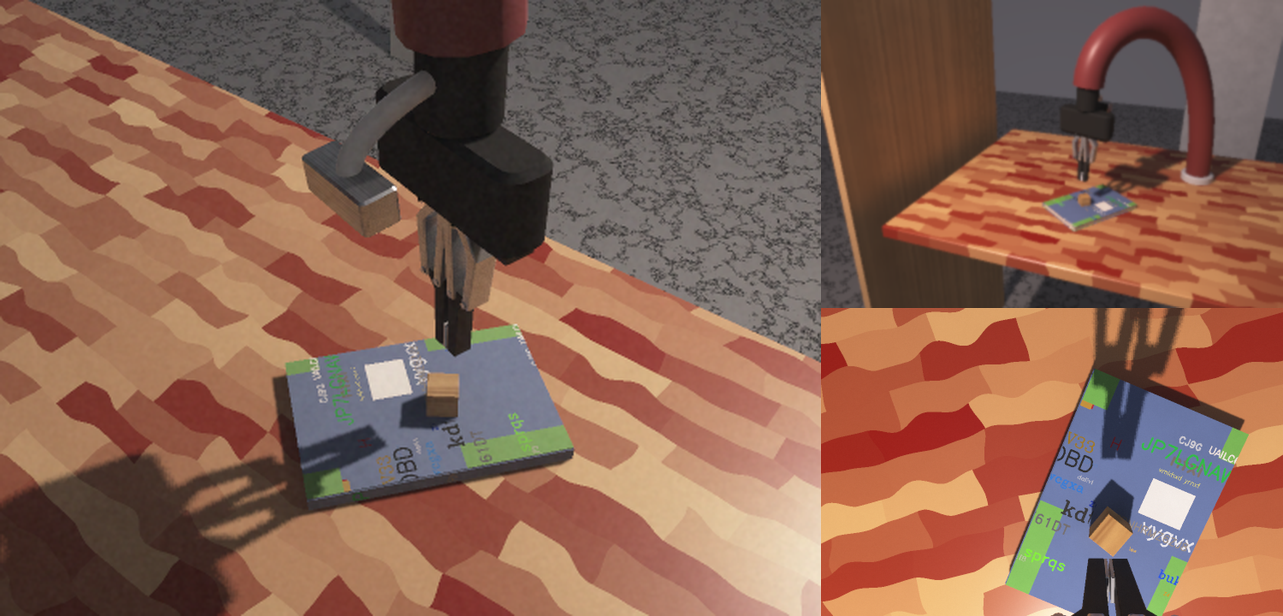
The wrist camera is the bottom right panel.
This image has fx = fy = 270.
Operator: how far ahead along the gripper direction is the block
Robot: Still 45 millimeters.
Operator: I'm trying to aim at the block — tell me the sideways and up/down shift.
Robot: Roughly 5 millimeters right and 8 millimeters up.
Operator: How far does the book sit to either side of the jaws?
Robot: Around 24 millimeters right.
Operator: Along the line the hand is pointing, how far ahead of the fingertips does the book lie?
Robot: About 69 millimeters, forward only.
